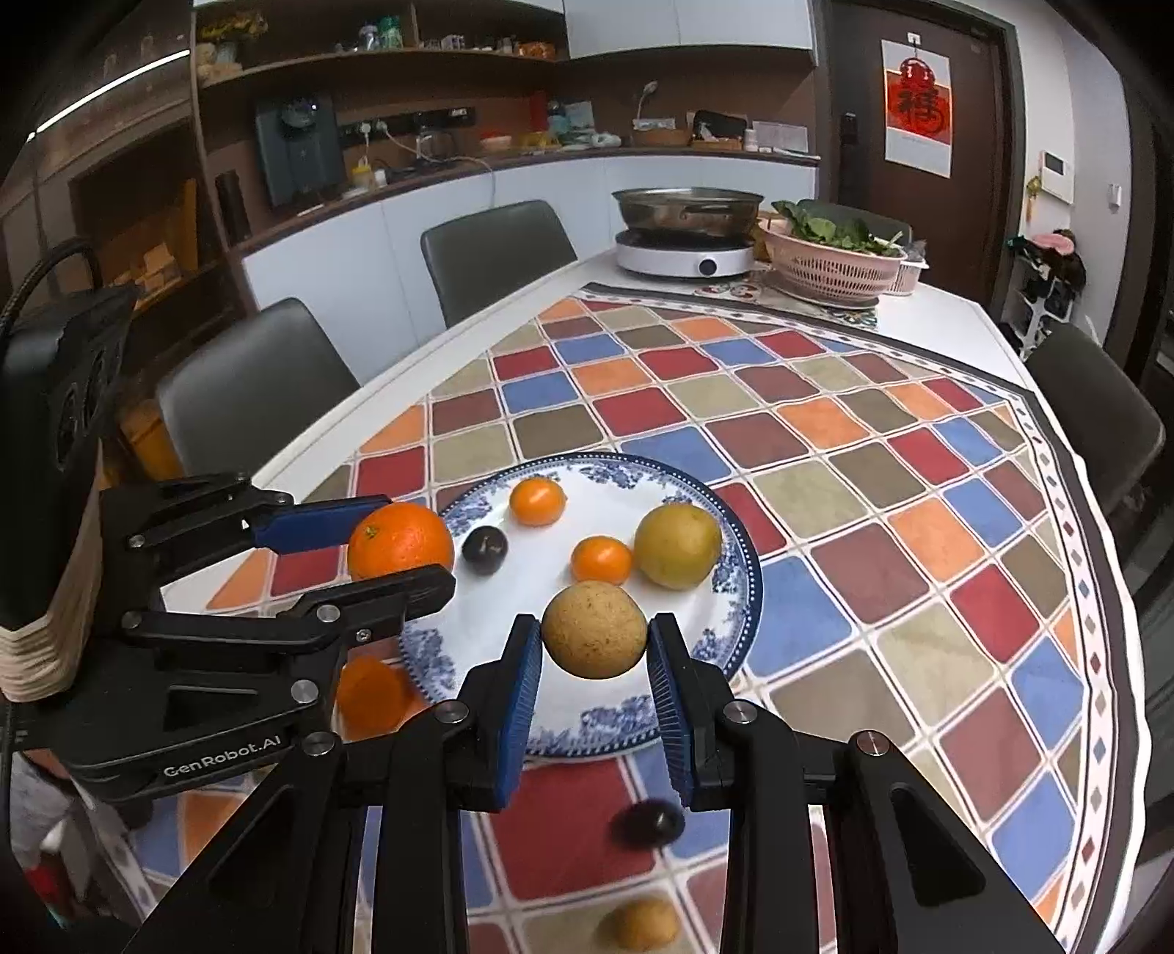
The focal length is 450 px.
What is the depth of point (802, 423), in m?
0.366
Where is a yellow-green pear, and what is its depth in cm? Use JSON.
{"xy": [676, 547], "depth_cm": 23.1}
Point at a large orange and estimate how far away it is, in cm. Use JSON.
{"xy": [400, 539], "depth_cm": 14.3}
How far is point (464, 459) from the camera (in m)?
0.370
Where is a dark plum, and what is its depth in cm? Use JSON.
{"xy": [483, 551], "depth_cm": 26.5}
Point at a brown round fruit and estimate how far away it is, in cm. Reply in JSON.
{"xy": [594, 629], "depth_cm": 11.3}
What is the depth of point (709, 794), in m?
0.066
